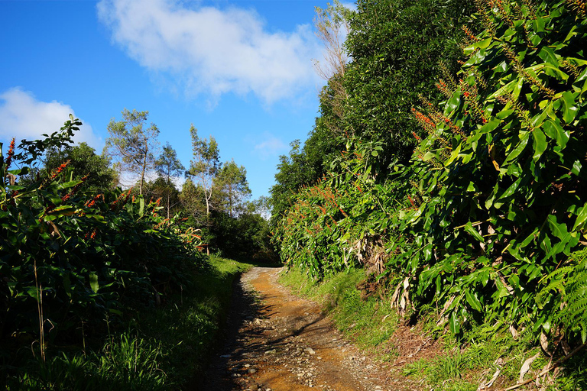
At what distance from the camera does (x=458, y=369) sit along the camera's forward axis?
10.6 ft

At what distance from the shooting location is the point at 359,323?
5367mm

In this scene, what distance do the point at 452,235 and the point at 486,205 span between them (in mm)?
968

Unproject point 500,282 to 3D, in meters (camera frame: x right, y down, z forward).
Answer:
(1.76, 0.75, 2.80)

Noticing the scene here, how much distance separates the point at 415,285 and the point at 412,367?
103cm

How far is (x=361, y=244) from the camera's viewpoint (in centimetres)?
530

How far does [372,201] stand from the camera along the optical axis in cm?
554

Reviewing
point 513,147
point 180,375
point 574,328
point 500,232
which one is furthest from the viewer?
point 180,375

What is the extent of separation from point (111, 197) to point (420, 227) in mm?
4450

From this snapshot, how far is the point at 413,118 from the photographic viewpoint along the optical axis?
19.0 feet

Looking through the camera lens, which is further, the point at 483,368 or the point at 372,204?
the point at 372,204

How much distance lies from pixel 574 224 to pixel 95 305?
13.4 feet

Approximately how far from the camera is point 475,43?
7.99 feet

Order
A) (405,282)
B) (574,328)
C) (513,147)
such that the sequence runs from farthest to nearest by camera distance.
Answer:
1. (405,282)
2. (513,147)
3. (574,328)

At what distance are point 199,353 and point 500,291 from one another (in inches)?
138

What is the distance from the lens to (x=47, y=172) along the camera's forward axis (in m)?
3.62

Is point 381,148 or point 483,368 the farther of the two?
point 381,148

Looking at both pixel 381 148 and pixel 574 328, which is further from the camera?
pixel 381 148

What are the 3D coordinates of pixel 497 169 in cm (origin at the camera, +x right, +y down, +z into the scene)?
(160, -21, 258)

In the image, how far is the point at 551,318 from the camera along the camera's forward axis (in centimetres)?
236

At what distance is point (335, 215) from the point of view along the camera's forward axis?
26.0ft

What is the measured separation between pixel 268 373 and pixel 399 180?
3078 mm

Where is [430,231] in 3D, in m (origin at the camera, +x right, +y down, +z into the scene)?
(1.44, 0.38, 3.44)
